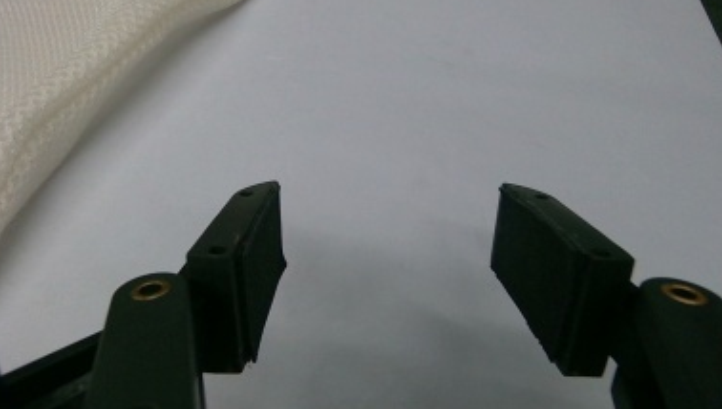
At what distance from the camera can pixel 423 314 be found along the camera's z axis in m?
0.125

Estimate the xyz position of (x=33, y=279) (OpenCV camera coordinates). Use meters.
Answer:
(-0.106, 0.025, 0.131)

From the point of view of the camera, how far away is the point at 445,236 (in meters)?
0.142

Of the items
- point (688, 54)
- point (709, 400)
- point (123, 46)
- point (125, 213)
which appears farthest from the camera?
point (688, 54)

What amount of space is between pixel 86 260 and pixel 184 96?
0.086 m

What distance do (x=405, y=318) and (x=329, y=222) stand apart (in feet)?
0.139

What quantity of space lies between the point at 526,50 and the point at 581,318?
0.170m

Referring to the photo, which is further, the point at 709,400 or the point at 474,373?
the point at 474,373

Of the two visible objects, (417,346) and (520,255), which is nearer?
(520,255)

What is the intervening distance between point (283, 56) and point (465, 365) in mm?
164

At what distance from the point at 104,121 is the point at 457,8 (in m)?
0.190

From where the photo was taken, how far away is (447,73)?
7.72 inches

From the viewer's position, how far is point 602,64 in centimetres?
20.0

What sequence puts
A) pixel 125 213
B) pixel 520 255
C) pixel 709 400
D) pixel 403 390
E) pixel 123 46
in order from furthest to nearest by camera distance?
1. pixel 123 46
2. pixel 125 213
3. pixel 403 390
4. pixel 520 255
5. pixel 709 400

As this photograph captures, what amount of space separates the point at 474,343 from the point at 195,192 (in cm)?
11.0

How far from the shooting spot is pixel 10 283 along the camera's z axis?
5.13 inches

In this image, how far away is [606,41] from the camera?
211mm

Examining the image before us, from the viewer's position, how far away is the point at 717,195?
15.1 centimetres

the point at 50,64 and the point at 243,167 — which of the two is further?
the point at 50,64

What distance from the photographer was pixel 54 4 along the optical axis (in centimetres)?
19.8

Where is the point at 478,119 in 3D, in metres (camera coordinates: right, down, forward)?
(0.050, -0.036, 0.177)

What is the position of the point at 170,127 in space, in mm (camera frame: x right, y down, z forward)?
(-81, -33, 175)

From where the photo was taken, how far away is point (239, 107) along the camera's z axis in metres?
0.182
